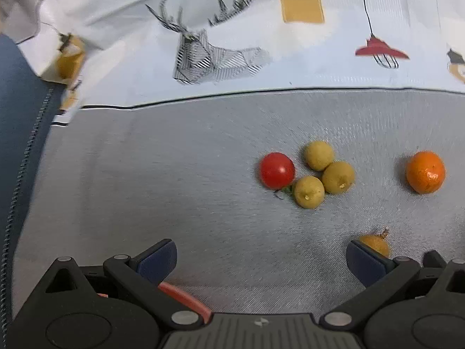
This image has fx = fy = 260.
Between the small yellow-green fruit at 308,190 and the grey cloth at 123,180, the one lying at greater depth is the grey cloth.
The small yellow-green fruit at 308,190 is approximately 2.5 cm in width.
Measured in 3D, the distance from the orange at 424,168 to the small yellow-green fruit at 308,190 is 10.7 cm.
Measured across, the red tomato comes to 3.0 cm.
